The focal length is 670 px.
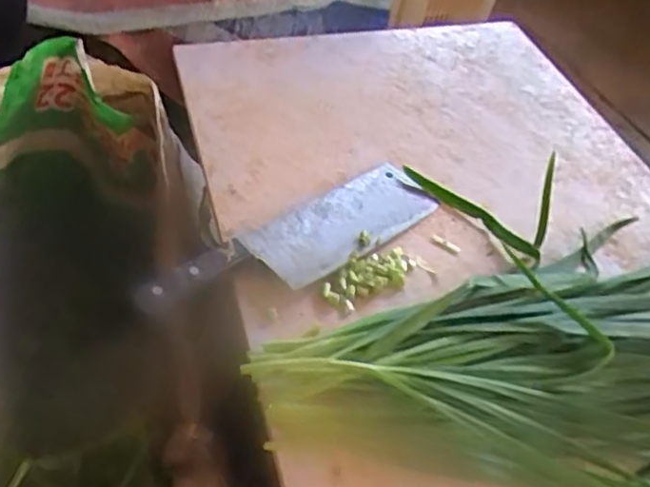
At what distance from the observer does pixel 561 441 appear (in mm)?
424

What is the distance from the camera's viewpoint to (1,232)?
2.362 feet

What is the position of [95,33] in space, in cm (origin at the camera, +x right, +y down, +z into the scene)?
(-25.3, -23.1, 72.8)

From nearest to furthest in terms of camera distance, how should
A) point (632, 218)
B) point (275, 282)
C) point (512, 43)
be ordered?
point (275, 282)
point (632, 218)
point (512, 43)

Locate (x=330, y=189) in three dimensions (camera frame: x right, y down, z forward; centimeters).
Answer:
(0.5, -4.5, 56.6)

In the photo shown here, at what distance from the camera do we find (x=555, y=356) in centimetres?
44.5

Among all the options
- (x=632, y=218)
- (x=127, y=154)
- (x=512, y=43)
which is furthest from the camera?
(x=512, y=43)

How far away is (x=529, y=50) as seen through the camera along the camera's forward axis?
29.96 inches

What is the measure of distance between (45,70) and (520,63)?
1.651 feet

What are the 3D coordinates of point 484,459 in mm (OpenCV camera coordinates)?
(96, 130, 412)

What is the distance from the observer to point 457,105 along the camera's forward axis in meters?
0.692

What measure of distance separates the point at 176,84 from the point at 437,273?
1.141 feet

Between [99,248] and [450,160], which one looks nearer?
[450,160]

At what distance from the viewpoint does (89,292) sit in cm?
71.7

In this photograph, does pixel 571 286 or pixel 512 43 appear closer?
pixel 571 286

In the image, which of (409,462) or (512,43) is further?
(512,43)

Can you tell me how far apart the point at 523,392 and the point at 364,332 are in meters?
0.106

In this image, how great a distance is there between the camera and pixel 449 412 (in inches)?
16.29

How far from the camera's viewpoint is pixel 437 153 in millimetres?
625

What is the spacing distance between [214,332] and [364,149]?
21.4 centimetres

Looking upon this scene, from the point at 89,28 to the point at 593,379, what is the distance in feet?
1.987

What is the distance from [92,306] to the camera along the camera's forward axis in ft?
2.352

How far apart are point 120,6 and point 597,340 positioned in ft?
1.951
